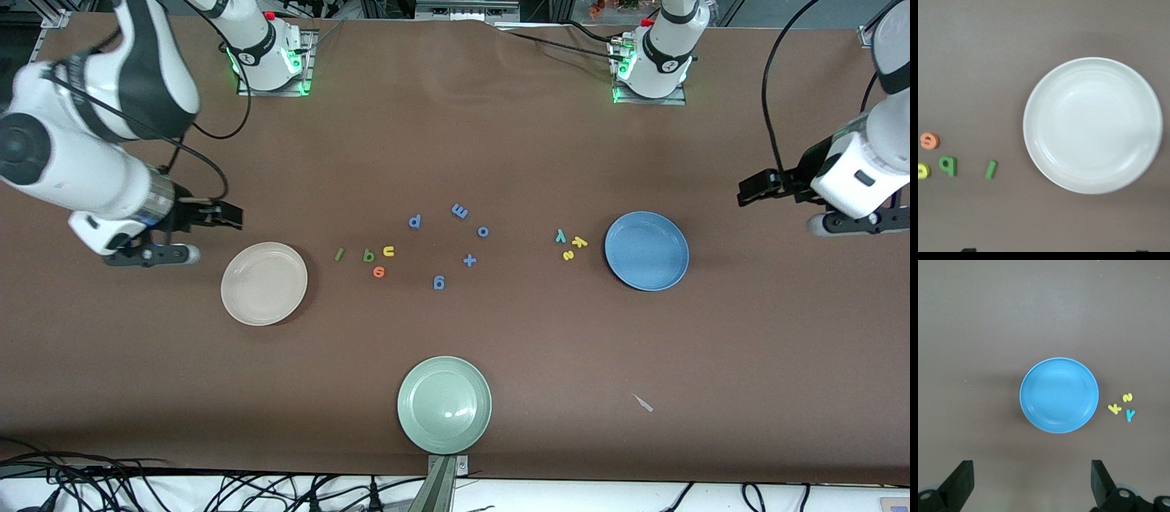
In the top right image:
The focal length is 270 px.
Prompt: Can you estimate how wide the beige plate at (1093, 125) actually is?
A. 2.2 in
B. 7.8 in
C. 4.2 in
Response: B

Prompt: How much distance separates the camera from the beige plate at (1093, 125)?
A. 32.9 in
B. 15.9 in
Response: B

